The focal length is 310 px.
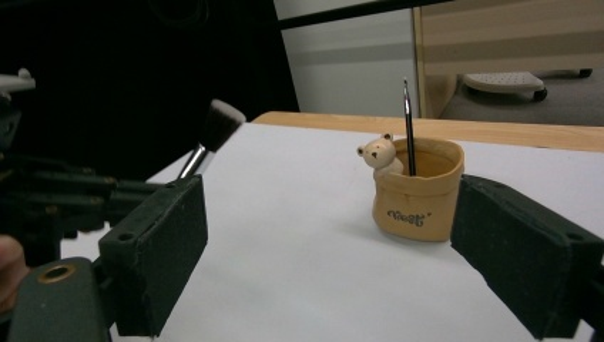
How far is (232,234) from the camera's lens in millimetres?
373

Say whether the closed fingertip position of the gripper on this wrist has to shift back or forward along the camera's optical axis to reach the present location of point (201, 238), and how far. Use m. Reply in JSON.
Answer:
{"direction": "back", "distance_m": 0.019}

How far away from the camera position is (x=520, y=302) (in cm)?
7.5

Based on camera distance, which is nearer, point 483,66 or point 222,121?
point 222,121

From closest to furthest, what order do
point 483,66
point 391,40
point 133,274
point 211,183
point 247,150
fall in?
point 133,274 → point 211,183 → point 247,150 → point 483,66 → point 391,40

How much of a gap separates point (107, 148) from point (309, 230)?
1.185 metres

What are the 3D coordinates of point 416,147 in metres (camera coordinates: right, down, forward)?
(0.115, -0.024, 0.305)

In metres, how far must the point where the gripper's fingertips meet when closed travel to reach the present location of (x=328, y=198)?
0.273

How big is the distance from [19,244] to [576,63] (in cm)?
154.2

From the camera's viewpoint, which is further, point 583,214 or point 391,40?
point 391,40

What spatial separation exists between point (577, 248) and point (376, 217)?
0.245 m

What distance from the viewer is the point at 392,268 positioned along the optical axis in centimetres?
27.6

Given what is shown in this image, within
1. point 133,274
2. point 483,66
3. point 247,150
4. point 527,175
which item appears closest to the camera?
point 133,274

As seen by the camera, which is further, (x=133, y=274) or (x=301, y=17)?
(x=301, y=17)

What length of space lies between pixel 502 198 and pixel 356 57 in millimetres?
1577

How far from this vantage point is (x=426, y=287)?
0.831 feet

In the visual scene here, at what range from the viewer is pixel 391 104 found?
157.7 cm

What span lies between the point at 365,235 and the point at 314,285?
0.075m

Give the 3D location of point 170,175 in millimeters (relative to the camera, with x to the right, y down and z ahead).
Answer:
(-232, 7, 548)

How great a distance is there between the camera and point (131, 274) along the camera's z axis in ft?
0.204

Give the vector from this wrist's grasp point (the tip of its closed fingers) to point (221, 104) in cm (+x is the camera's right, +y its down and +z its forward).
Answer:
(-6.0, -5.2, 8.9)

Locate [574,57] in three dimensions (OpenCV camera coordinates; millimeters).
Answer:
(982, -409, 1101)

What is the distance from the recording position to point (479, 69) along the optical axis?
1292mm

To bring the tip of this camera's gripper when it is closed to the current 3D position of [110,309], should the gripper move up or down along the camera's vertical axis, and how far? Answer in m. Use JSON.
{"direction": "down", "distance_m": 0.020}

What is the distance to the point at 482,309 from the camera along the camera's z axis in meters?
0.227

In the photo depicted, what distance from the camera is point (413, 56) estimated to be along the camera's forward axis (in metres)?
1.387

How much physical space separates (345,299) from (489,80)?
1809 mm
